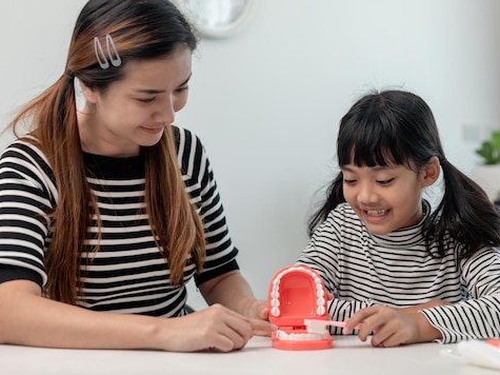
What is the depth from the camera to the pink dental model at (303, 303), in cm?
137.8
